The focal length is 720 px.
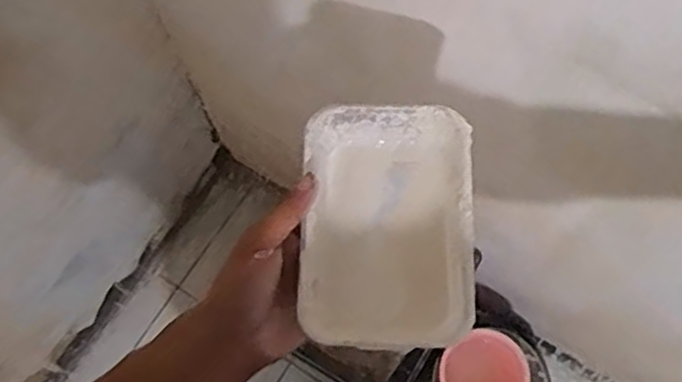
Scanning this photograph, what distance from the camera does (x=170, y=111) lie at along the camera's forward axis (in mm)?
1264

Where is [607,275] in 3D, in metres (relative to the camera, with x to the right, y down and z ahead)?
(0.347, 0.110, 0.931)

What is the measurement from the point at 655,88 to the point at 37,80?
720mm

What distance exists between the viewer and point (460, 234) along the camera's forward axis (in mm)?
497

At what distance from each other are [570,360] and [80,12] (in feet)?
3.511

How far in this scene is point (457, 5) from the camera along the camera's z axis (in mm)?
624

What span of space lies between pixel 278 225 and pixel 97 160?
2.414 feet

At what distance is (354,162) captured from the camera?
536 mm

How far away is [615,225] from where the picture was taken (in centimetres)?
80.2

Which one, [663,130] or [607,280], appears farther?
[607,280]

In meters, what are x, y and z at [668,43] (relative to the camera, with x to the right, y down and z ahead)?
(0.240, -0.109, 0.525)

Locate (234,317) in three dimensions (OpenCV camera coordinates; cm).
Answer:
(-7.1, 8.4, 47.6)

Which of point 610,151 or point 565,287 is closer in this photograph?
point 610,151

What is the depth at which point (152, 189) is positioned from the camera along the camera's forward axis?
4.374 feet

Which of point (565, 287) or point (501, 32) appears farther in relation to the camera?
point (565, 287)

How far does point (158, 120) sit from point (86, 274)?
0.312 meters

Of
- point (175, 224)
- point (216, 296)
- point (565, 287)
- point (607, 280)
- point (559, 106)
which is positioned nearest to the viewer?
point (216, 296)

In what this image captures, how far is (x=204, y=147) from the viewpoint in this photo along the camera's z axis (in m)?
1.443

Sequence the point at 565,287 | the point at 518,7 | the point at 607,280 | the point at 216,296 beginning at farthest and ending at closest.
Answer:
the point at 565,287 → the point at 607,280 → the point at 518,7 → the point at 216,296

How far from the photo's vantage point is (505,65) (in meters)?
0.653

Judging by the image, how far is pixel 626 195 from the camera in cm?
73.1

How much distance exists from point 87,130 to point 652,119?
78.2cm

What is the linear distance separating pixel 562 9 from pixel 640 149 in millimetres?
174
